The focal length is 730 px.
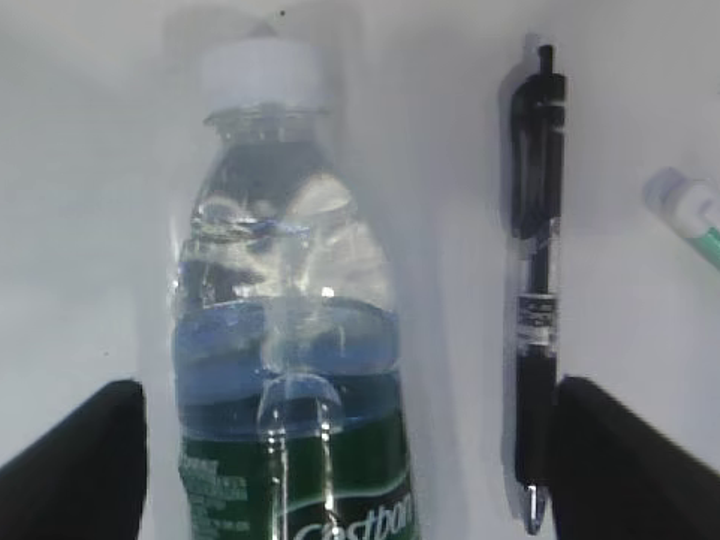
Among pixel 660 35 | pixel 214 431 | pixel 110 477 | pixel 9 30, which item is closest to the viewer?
pixel 110 477

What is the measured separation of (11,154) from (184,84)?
0.179ft

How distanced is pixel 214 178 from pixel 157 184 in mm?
36

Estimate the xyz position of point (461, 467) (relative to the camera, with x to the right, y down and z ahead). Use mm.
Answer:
(31, 61, 233)

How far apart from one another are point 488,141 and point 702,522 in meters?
0.16

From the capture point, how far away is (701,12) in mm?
231

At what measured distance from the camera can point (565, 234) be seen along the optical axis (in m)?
0.23

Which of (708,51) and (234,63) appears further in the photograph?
(708,51)

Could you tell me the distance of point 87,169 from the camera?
215 mm

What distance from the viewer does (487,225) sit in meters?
0.23

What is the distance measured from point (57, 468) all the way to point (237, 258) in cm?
9.3

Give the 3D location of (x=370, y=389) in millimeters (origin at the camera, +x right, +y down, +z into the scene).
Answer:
(2, 28, 176)

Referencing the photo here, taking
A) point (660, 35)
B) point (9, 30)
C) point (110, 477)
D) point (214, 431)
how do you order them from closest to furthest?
point (110, 477)
point (214, 431)
point (9, 30)
point (660, 35)

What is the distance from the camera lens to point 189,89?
0.709ft

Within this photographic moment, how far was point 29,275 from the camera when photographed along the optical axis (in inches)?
8.47

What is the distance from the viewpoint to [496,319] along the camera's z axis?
23.1 centimetres

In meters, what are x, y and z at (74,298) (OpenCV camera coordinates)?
(-0.085, 0.008, 0.217)

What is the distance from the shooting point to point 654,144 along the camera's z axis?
9.14 inches

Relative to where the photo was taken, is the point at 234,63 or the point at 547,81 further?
the point at 547,81

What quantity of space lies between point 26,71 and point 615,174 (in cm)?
18.0

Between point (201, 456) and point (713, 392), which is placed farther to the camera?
point (713, 392)

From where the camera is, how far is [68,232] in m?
0.21

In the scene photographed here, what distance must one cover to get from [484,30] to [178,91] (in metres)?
0.10
